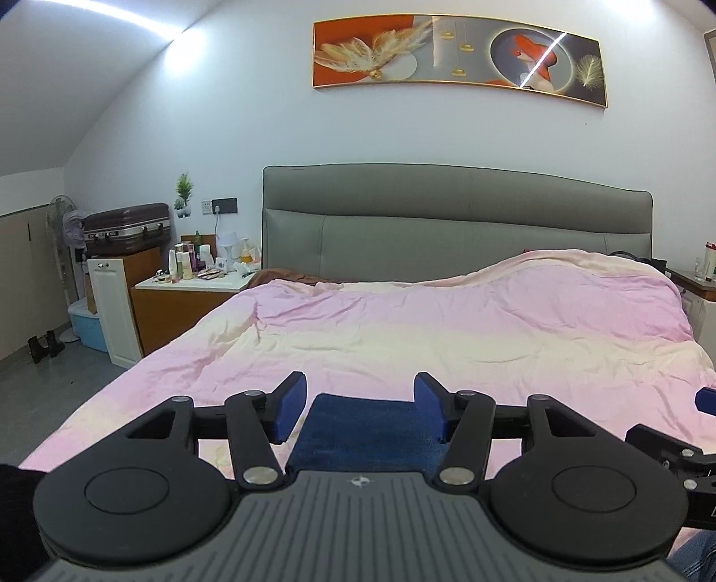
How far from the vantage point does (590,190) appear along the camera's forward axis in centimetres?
117.2

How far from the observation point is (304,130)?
4.771 feet

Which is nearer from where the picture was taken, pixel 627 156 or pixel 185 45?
pixel 627 156

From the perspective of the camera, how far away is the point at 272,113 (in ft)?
4.783

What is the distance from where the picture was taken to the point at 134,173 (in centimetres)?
171.2

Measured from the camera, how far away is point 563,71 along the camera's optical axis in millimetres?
1075

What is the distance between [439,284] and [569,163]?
0.884m

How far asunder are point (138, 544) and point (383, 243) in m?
1.328

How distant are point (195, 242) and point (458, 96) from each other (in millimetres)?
1574

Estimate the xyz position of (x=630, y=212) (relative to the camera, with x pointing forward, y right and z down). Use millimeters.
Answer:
(1124, 1235, -399)

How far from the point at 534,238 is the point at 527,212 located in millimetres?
117

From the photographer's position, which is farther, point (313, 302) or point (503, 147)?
point (503, 147)

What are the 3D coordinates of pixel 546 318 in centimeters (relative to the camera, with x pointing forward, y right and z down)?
(88.8, 55.1, 5.5)

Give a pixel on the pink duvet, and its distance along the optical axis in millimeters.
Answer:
(447, 340), 824 millimeters

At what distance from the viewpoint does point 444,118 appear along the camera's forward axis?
1308 millimetres

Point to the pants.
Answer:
(365,425)

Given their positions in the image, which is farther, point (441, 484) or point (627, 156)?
point (627, 156)

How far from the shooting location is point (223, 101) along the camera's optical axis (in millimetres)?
1476

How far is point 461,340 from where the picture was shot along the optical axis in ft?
2.678
